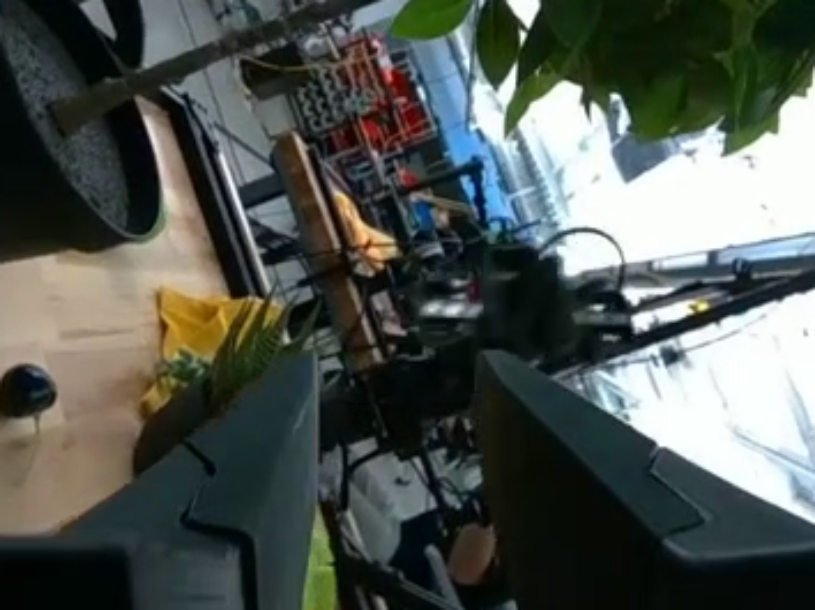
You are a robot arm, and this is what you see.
Relative to the end effector, the small spiky potted plant at (x=206, y=383) falls on the left.
Looking down the gripper's axis, the fingertips are behind the small spiky potted plant at (x=206, y=383) by 291 mm.
